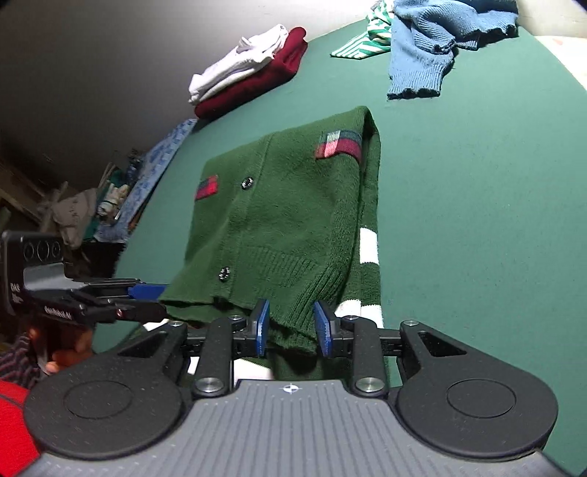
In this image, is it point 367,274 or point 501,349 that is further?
point 367,274

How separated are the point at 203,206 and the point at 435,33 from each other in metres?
0.371

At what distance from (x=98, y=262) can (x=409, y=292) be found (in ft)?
4.425

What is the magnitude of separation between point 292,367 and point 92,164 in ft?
5.267

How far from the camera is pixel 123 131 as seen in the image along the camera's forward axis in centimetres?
94.4

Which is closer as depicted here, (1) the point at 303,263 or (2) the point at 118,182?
(1) the point at 303,263

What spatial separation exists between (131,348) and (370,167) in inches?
8.55

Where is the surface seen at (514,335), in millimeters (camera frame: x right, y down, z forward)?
(128, 55, 111)

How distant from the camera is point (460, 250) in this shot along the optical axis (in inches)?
6.15

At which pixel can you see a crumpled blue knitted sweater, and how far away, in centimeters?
[422, 48], 26.1 centimeters

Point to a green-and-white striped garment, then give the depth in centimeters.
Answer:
[363,44], 35.5 centimeters

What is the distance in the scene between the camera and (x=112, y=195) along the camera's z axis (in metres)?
0.813

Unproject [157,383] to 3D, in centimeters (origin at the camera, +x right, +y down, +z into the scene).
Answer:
(-3.2, 3.4, 5.3)

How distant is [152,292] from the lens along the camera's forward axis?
0.255 metres

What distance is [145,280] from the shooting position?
37.9cm

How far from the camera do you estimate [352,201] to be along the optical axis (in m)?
0.187

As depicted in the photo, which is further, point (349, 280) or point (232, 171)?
point (232, 171)

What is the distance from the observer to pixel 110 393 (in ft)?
0.147

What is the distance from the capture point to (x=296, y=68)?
0.469 m

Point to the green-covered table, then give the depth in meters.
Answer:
(477, 220), 0.158 meters
